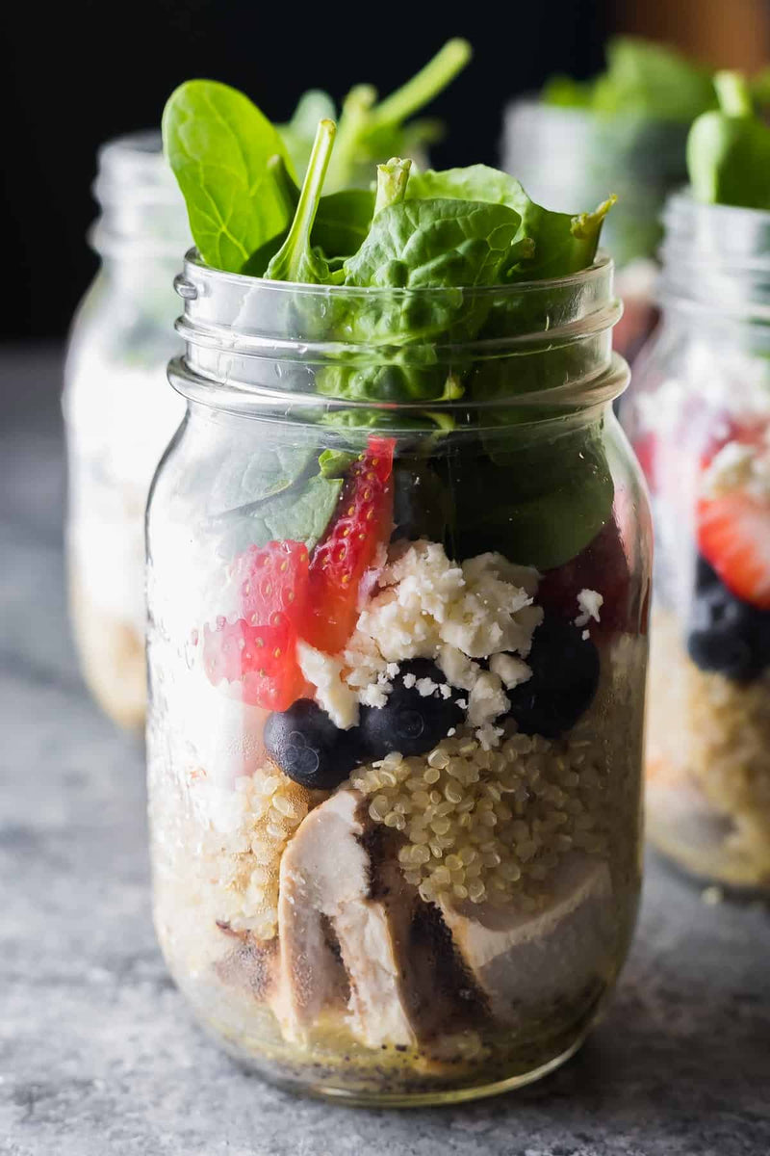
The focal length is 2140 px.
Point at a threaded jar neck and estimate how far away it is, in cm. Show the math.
Position in the image: (399, 345)
Opposite edges: (185, 341), (611, 348)
Size in pixels = √((611 - 185)² + (348 - 341)²) = 426 px
True size ≈ 6.8 cm
Distance from the camera = focal length × true size / size in pixels = 2140 × 6.8 / 426 = 34.2 cm
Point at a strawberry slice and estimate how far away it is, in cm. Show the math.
Position in the image: (348, 548)
Opposite edges: (319, 647), (383, 437)
Size in pixels = √((383 - 319)² + (647 - 437)²) = 220 px
True size ≈ 3.5 cm
Distance from the camera = focal length × true size / size in pixels = 2140 × 3.5 / 220 = 34.0 cm
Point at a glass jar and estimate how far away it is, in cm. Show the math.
Position in the image: (401, 676)
Opposite edges: (396, 295), (396, 1098)
Size in pixels = 1098 - 295 = 803 px
True size ≈ 13.0 cm
Distance from the camera = focal length × true size / size in pixels = 2140 × 13.0 / 803 = 34.6 cm
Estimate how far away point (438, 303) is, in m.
0.33
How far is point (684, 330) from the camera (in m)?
0.45
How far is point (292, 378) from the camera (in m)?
0.35
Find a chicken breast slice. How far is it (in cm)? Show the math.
Position in the image: (337, 932)
Opposite edges: (321, 804), (370, 1045)
Size in pixels = √((370 - 321)² + (1045 - 804)²) = 246 px
True size ≈ 4.0 cm
Distance from the camera = focal length × true size / size in pixels = 2140 × 4.0 / 246 = 34.8 cm
